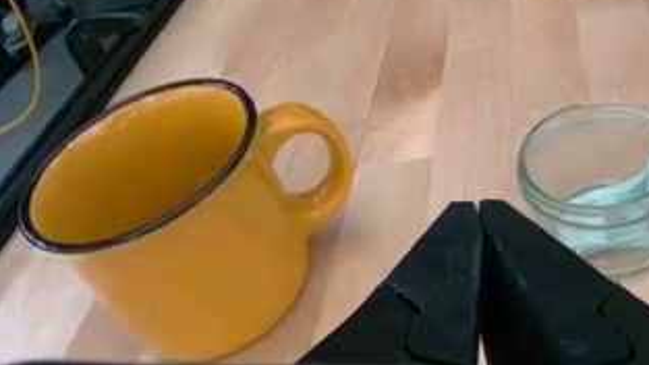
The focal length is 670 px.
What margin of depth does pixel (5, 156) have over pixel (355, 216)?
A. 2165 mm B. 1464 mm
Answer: A.
